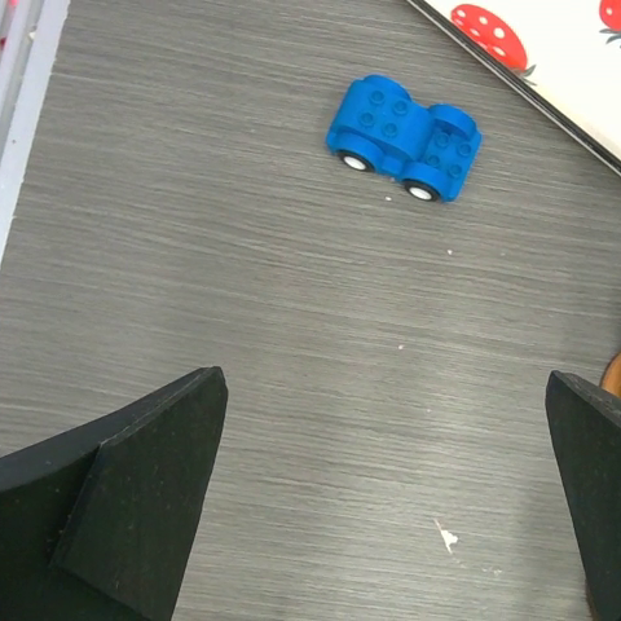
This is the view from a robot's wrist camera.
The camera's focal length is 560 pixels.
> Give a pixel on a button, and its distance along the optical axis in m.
I can't find the button in this picture.
